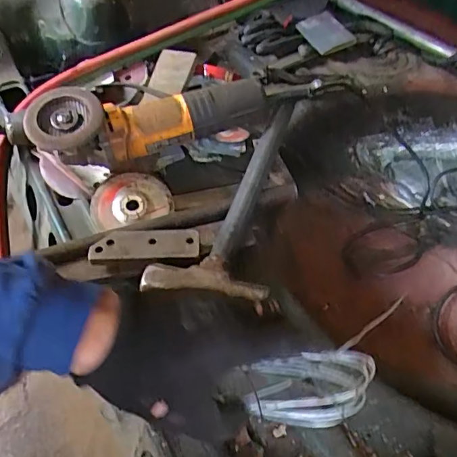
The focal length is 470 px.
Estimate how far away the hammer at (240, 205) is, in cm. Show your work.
Opposite edges: (287, 101), (261, 301)
Actual size across the view: about 23.3 cm
Apparent size = sqrt((287 - 261)^2 + (301 - 101)^2) = 202 px
Distance from the camera = focal length * actual size / apparent size = 470 * 23.3 / 202 = 54.2 cm
